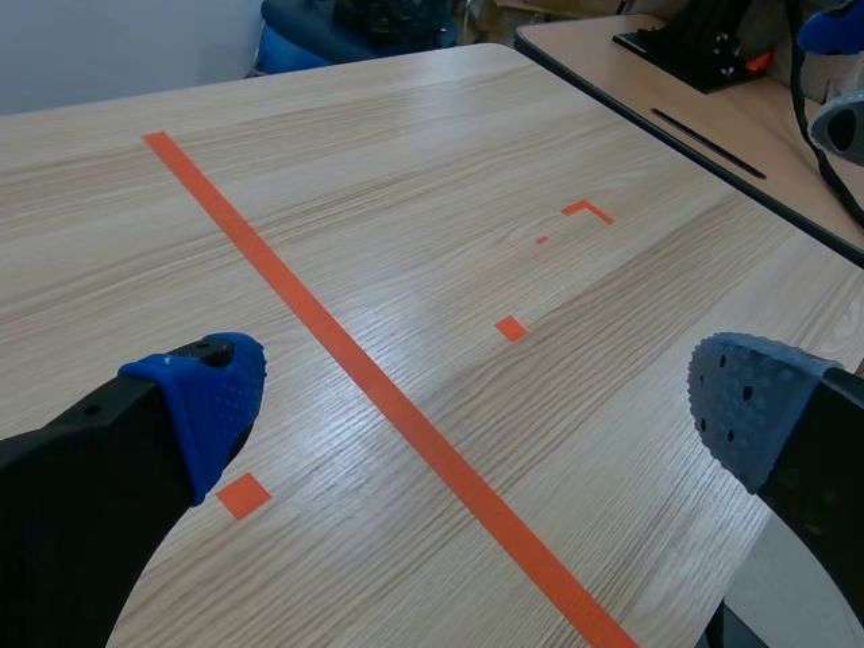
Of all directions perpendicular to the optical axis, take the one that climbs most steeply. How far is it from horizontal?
43°.
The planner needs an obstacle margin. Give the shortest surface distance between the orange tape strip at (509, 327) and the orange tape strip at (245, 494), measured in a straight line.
7.8 inches.
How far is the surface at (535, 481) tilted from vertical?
90°.
